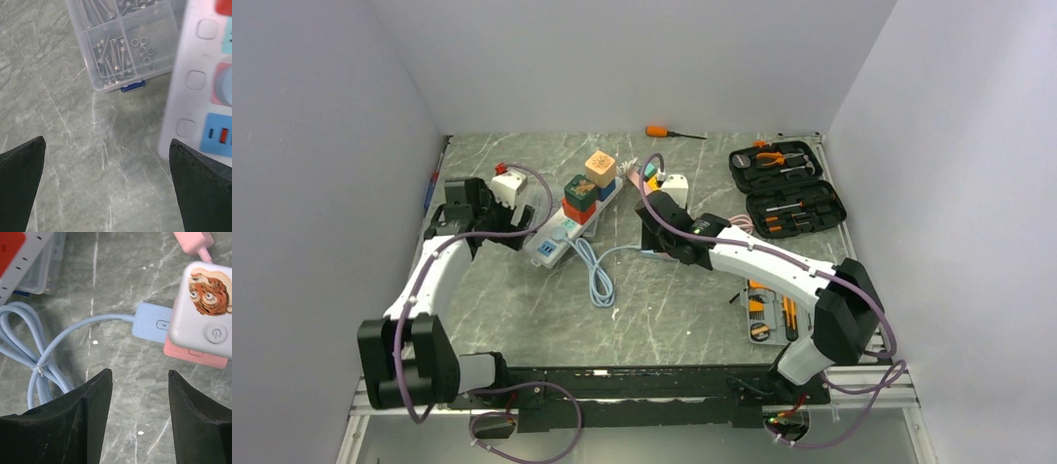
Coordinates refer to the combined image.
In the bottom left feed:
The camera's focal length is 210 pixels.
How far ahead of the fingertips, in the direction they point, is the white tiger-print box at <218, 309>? About 21 mm.
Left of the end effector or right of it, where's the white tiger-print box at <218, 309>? Easy: right.
